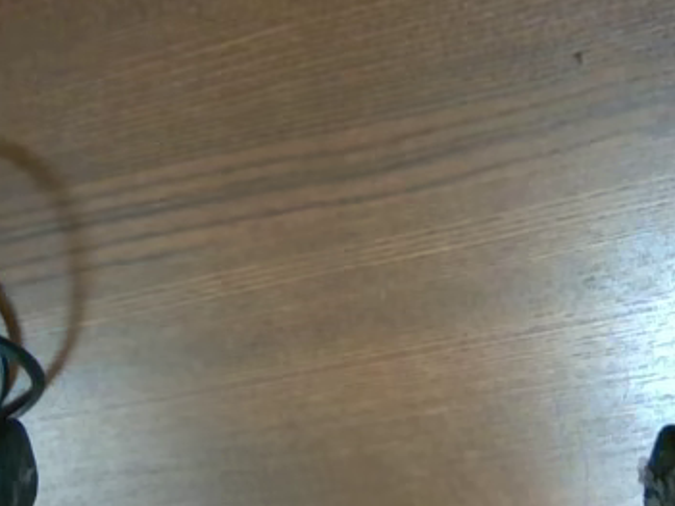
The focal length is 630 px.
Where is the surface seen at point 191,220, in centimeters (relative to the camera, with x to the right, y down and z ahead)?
(-5.9, -1.3, 25.1)

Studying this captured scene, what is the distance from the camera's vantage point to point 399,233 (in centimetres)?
24.8

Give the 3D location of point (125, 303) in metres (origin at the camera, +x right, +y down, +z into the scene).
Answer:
(-0.091, 0.021, 0.269)

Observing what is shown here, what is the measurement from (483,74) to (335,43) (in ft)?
0.177

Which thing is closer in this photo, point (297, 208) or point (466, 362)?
point (297, 208)

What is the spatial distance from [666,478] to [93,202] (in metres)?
0.223

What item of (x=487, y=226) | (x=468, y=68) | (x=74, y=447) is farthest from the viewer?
(x=74, y=447)

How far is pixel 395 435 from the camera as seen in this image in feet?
0.947

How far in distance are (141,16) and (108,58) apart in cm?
2.0

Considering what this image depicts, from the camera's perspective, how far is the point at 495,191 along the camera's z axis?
0.782 ft

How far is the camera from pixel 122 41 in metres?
0.224

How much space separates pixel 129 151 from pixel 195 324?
0.079 metres

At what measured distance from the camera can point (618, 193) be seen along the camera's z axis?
236 millimetres

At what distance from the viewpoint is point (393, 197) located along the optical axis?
242 millimetres

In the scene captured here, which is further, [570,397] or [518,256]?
[570,397]

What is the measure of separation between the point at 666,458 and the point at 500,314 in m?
0.170

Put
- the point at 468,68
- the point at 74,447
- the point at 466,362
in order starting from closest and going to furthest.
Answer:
1. the point at 468,68
2. the point at 466,362
3. the point at 74,447

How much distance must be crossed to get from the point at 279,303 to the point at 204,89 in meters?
0.092

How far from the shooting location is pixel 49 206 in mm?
253

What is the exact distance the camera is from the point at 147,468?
0.307m

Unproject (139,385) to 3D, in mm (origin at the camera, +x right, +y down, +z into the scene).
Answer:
(-91, 61, 287)

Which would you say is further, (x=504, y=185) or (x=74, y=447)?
(x=74, y=447)

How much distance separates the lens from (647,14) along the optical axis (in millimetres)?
209
